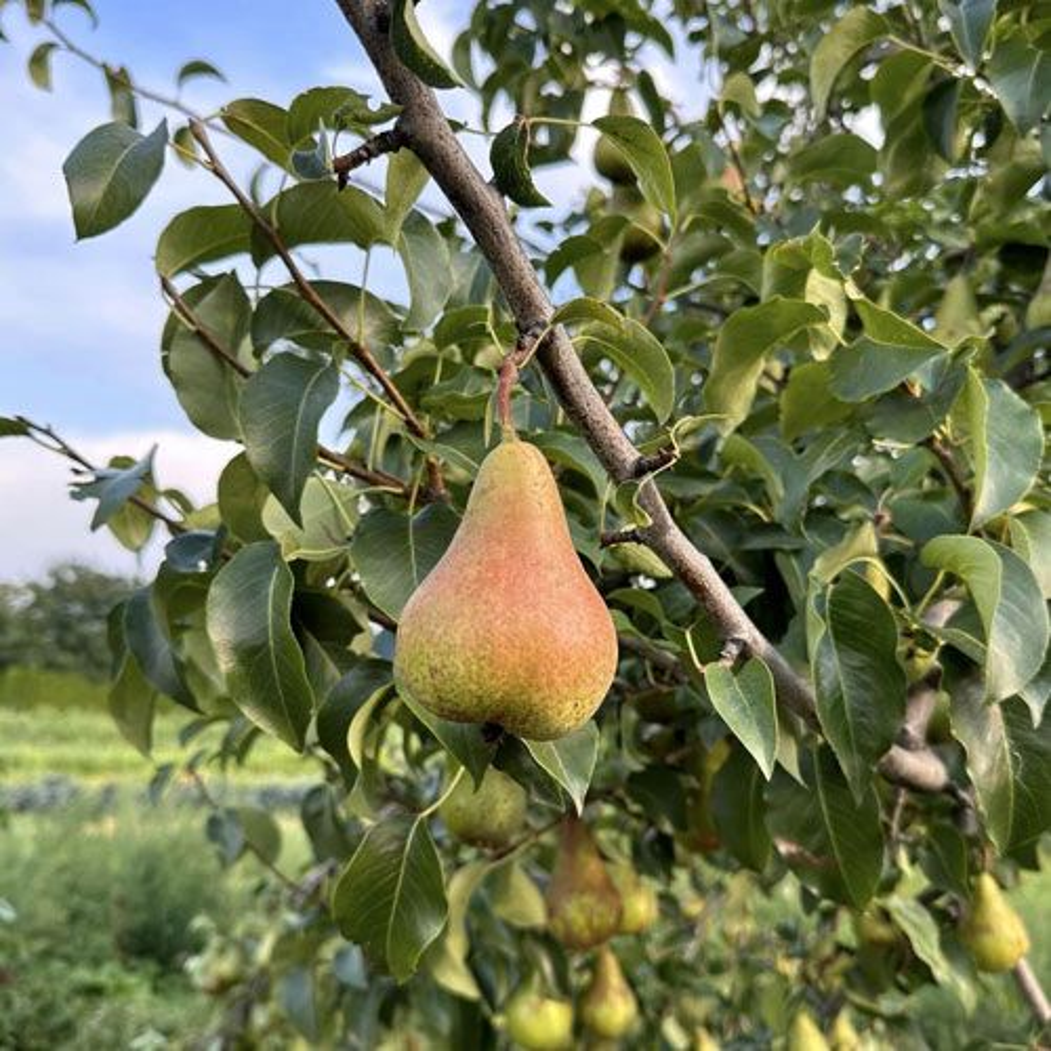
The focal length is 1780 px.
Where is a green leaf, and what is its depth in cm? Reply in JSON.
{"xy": [856, 675], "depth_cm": 63.9}
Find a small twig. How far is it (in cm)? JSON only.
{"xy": [307, 289], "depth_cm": 65.3}
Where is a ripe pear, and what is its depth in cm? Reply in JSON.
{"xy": [509, 612], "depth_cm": 53.1}
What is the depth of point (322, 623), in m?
0.702
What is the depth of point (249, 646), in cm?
62.8
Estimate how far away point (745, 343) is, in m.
0.682
